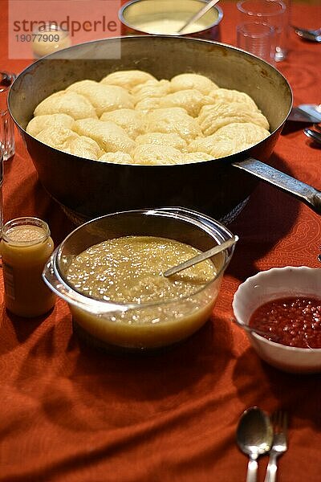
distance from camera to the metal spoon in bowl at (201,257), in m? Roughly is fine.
1.12 meters.

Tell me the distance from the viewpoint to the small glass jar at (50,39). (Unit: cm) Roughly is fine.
172 centimeters.

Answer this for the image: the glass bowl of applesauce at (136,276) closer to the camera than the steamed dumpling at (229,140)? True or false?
True.

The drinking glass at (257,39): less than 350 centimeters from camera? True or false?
True.

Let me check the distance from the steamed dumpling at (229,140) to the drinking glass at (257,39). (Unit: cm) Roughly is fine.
40 centimeters.

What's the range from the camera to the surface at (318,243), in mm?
1300 millimeters.

